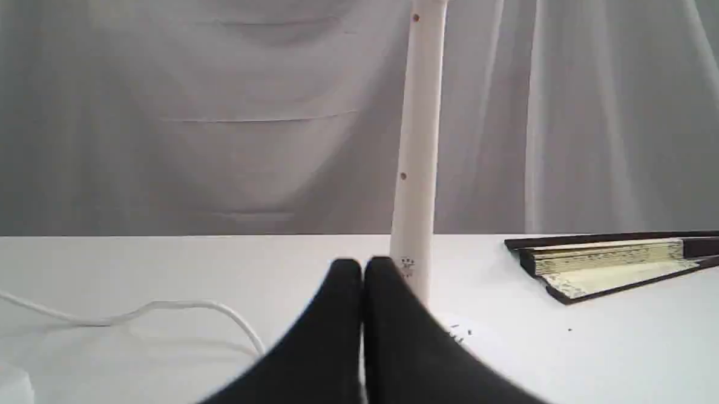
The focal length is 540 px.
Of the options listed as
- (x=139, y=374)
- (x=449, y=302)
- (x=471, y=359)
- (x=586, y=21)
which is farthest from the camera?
(x=586, y=21)

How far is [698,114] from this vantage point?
1.461m

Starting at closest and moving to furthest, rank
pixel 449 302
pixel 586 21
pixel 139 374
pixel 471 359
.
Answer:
pixel 471 359 → pixel 139 374 → pixel 449 302 → pixel 586 21

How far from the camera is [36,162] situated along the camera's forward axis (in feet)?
4.916

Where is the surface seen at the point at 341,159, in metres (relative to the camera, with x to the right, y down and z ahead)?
(-0.049, -0.115, 1.484)

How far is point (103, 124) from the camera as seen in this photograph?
1.477m

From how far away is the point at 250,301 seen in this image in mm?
579

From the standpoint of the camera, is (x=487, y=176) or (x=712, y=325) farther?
(x=487, y=176)

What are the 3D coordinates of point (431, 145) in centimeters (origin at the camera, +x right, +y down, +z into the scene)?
(4.7, -3.6, 34.9)

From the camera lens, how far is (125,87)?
57.22 inches

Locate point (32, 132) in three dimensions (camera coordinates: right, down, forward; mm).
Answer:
(-888, -189, 1477)

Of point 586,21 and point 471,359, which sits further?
point 586,21

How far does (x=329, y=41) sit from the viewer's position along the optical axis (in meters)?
1.411

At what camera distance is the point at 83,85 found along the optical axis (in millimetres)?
1451

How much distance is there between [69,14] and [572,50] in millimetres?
1309

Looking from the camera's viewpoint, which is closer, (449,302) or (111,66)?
(449,302)

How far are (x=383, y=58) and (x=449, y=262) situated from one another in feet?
2.875

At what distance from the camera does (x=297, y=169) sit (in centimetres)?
150.1

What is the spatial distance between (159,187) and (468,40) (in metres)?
0.927

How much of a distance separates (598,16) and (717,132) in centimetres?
46.6

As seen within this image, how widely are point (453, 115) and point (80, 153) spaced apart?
40.07 inches

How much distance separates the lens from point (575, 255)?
2.115ft

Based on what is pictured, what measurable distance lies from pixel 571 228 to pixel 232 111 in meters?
0.984
